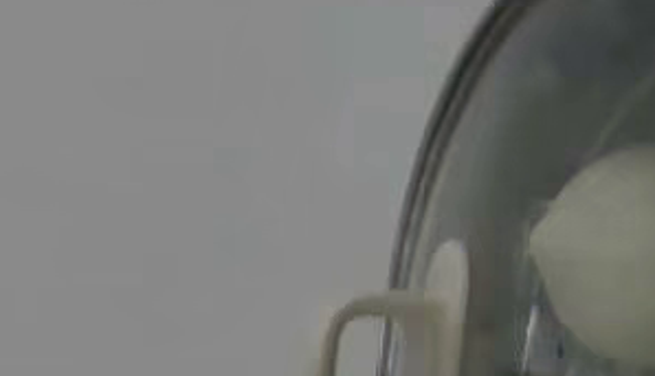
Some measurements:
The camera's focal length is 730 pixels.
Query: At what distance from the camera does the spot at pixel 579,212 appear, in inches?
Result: about 10.5 inches
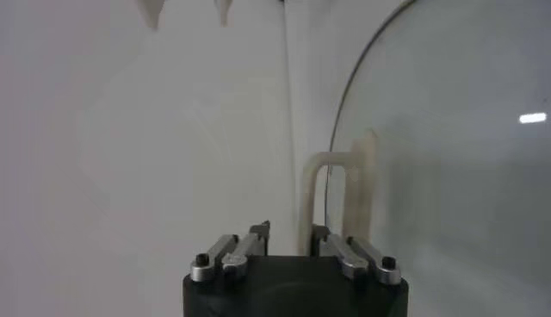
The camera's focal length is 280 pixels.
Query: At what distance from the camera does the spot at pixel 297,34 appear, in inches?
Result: about 18.5 inches
